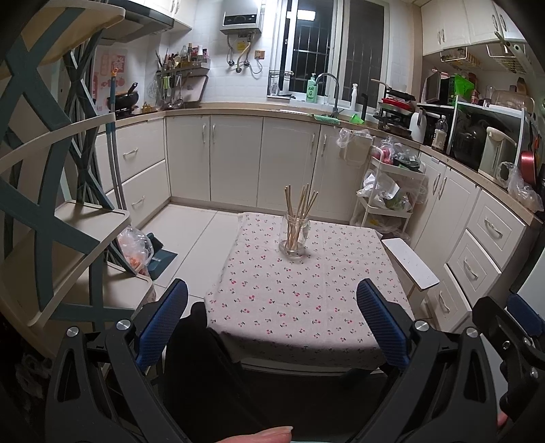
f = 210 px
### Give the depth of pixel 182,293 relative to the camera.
Roughly 10.4 centimetres.

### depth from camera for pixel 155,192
Roughly 141.7 centimetres from the viewpoint.

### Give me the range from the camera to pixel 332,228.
I'd say 77.4 centimetres.

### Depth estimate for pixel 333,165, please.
Depth: 133.3 centimetres.

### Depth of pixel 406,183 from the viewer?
Depth: 112.0 centimetres.

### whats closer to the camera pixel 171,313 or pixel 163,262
The nearer one is pixel 171,313.

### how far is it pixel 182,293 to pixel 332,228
Around 72.6 centimetres.

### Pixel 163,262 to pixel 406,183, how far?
I'd say 153.5 centimetres.

